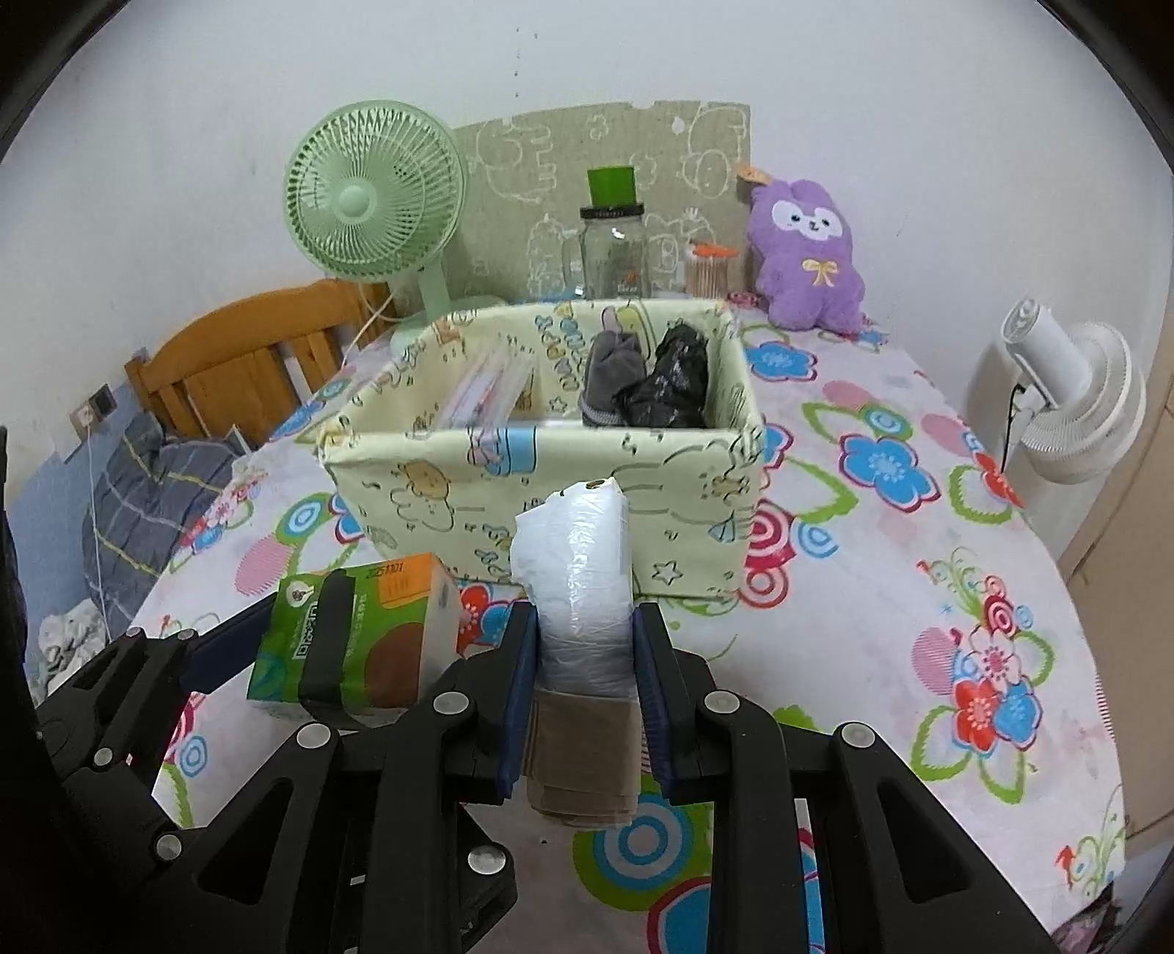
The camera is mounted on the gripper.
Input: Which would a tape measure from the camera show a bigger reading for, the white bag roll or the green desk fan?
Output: The green desk fan
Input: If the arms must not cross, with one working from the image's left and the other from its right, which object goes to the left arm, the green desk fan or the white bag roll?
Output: The green desk fan
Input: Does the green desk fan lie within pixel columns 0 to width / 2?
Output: Yes
